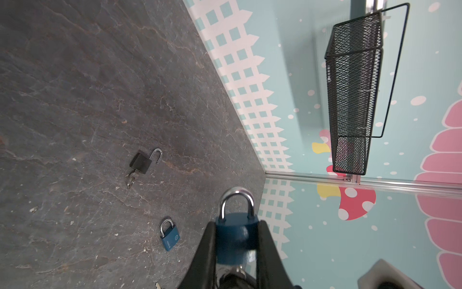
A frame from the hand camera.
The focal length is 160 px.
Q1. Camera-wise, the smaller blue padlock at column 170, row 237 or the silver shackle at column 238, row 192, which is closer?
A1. The silver shackle is the nearer one.

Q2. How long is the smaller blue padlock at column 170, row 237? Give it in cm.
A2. It's 5.9 cm long.

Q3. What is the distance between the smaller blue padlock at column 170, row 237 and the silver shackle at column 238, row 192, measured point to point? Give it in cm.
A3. roughly 36.0 cm

